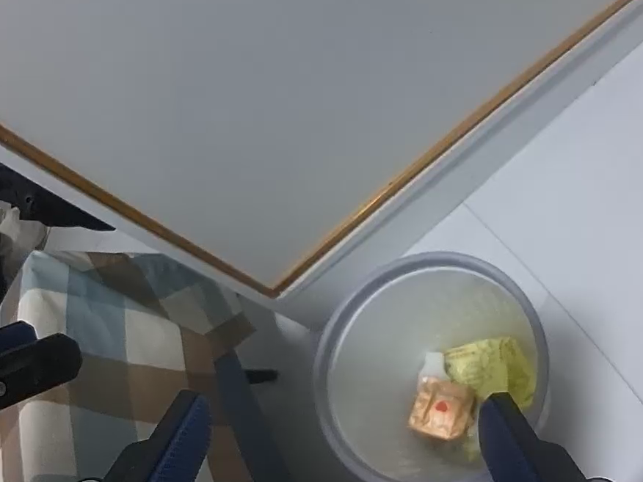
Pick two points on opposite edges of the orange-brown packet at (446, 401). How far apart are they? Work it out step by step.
True size ≈ 7.1 cm
Edges: (434, 439), (453, 381)
Size in pixels = √((453 − 434)² + (439 − 381)²) = 61 px
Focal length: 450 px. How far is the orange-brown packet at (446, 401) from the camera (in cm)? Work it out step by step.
Distance from the camera = focal length × true size ÷ size in pixels = 450 × 7.1 ÷ 61 = 52.4 cm
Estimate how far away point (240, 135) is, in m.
0.422
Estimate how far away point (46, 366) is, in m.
0.142
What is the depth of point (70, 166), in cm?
35.4
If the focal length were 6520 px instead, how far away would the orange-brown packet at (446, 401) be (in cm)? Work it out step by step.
Distance from the camera = focal length × true size ÷ size in pixels = 6520 × 7.1 ÷ 61 = 758.9 cm
